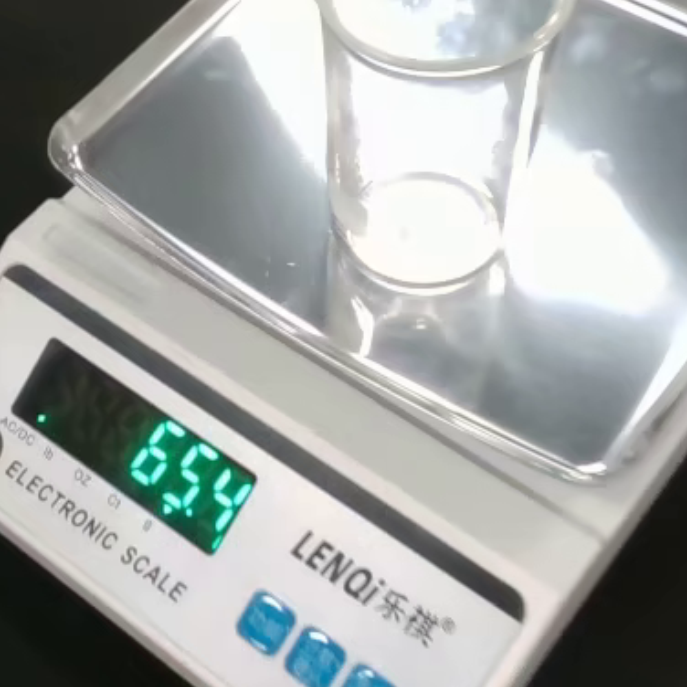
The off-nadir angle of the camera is 32 deg.
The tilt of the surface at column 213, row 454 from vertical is 62 deg.
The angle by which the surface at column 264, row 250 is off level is 5 deg.
